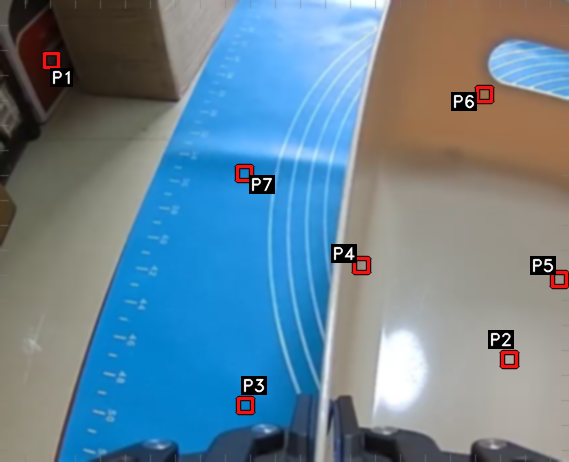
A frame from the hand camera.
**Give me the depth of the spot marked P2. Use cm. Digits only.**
21.5

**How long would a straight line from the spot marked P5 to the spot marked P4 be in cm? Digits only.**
10.7

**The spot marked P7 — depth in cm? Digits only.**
28.5

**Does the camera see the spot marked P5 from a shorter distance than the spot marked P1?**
Yes

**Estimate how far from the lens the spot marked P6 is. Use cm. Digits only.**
24.6

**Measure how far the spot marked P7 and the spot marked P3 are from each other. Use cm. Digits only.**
13.2

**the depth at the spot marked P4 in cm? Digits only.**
24.0

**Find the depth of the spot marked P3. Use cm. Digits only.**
21.3

